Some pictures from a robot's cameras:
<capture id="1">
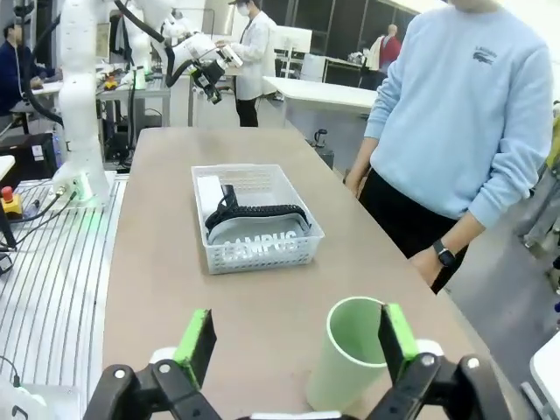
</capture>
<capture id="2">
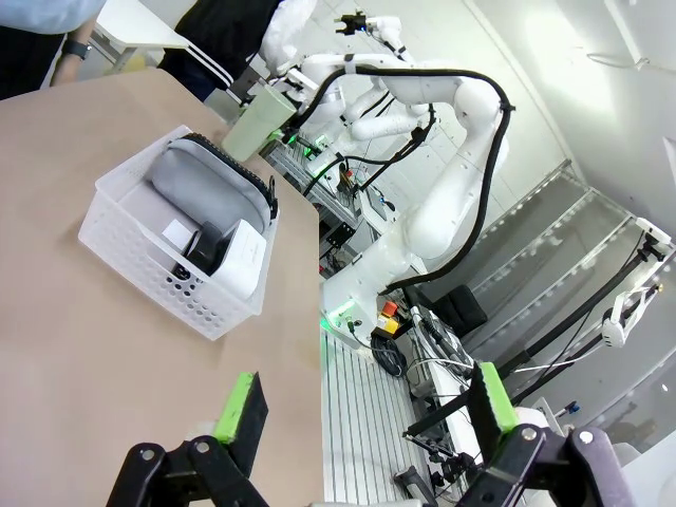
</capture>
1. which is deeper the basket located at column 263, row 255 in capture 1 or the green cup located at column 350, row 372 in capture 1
basket
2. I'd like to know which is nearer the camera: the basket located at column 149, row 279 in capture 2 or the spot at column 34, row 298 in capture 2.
spot at column 34, row 298 in capture 2
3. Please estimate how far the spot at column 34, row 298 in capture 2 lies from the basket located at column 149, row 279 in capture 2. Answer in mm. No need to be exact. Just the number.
136
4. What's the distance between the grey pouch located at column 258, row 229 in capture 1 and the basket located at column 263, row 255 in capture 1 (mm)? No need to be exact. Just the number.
47
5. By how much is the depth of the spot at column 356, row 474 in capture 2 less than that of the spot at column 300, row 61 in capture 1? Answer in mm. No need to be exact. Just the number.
3731
